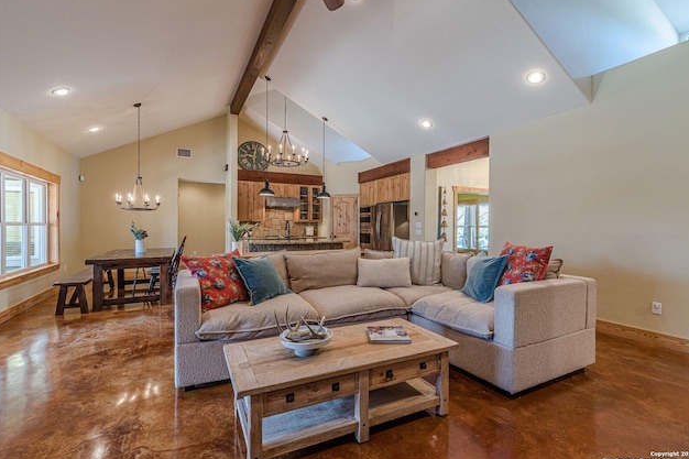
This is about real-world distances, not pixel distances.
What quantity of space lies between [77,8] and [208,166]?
17.6 feet

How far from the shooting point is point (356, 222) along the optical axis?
7.92 m

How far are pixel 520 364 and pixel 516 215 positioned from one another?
2604 mm

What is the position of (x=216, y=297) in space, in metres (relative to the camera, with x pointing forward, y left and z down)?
(2.52, 1.01, 0.54)

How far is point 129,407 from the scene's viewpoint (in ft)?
6.60

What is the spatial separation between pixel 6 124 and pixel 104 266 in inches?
76.4

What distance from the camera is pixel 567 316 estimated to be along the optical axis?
2373mm

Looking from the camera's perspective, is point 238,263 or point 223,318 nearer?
point 223,318

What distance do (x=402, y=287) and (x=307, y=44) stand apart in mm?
3394

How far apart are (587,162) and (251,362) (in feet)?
12.9

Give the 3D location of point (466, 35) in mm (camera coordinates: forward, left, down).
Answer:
(3251, -1238, -1972)

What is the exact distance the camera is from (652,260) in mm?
3077

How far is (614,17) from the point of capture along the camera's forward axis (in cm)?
354

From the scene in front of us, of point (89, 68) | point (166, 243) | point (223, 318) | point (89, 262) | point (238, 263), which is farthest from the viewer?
point (166, 243)

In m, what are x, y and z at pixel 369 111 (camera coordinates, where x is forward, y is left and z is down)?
(5.11, -0.40, -1.88)

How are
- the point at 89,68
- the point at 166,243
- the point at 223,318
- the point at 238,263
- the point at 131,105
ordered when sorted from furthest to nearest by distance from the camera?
the point at 166,243 > the point at 131,105 > the point at 89,68 > the point at 238,263 > the point at 223,318

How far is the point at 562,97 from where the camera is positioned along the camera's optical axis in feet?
11.5

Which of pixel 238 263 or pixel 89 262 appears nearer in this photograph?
pixel 238 263

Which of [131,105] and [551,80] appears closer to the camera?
[551,80]

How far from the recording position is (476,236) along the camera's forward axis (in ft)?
23.2

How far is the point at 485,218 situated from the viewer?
23.4ft

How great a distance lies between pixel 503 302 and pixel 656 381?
1.38 m

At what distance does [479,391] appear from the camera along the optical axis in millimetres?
2225
